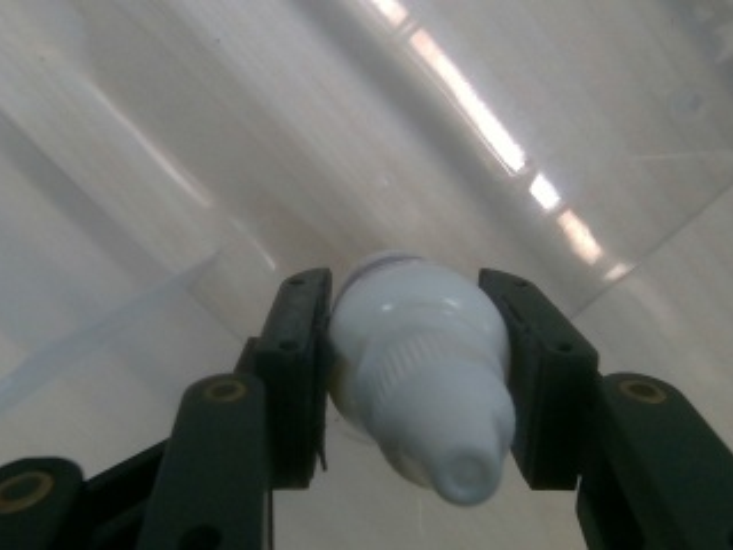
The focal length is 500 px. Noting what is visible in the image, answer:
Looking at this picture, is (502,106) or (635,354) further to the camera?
(635,354)

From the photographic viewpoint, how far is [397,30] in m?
0.140

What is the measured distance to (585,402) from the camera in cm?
7.5

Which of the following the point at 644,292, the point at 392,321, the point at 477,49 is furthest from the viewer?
the point at 644,292

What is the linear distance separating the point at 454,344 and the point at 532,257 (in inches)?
3.79

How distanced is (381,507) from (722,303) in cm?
13.6

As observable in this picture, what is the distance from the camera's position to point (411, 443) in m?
0.063

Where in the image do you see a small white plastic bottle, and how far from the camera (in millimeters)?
(422,372), 68 millimeters

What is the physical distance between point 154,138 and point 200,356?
0.230ft

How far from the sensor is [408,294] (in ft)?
0.275

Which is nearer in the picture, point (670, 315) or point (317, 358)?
point (317, 358)

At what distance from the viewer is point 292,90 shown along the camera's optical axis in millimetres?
143

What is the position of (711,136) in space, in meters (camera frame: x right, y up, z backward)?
(0.104, 0.042, -0.151)

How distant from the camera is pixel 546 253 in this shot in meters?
0.158

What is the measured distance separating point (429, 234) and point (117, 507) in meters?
0.115

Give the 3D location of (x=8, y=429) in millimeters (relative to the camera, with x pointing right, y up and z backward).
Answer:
(-125, -54, -169)

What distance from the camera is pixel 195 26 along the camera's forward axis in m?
0.138

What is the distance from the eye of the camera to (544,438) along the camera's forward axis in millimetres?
77
